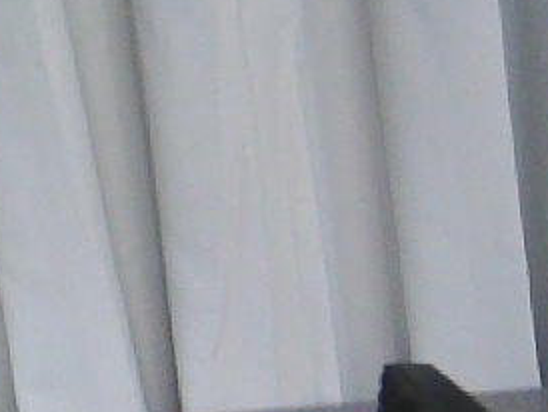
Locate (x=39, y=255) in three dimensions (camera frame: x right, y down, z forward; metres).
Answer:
(-0.180, 0.038, 0.743)

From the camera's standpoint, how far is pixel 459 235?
0.751 m

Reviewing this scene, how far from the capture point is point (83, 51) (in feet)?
2.368

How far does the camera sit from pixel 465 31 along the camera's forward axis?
706 mm

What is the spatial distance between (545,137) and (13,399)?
1.531 ft

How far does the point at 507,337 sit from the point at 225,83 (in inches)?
11.37

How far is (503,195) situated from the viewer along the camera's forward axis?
740 mm

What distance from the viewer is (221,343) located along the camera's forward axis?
2.514 ft

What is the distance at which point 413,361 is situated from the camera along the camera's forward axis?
79.1cm

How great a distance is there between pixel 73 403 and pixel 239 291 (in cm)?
16.4

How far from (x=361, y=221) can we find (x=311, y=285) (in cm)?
6.4

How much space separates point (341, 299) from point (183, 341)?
0.419ft

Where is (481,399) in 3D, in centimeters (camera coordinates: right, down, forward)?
(15.5, 14.6, 77.7)

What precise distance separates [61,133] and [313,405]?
0.950ft

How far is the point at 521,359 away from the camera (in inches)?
30.88

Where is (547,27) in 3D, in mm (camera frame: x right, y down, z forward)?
(194, -129, 737)

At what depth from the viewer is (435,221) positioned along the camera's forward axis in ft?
2.458

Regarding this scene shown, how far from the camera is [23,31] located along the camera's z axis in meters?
0.697
